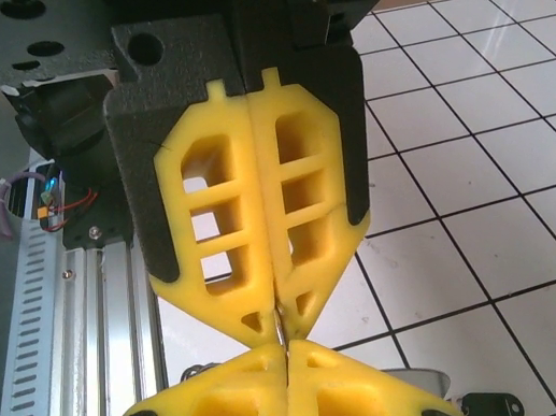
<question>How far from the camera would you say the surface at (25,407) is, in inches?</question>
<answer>13.7 in.</answer>
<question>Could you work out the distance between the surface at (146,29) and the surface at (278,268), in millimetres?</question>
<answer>54 mm.</answer>
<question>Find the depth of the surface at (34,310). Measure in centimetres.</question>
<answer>40.1 cm.</answer>
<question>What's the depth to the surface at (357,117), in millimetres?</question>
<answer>91 mm.</answer>
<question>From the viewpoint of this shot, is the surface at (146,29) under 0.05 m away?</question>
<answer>No.</answer>
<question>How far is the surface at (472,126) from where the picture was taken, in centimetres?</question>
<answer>52.9 cm.</answer>
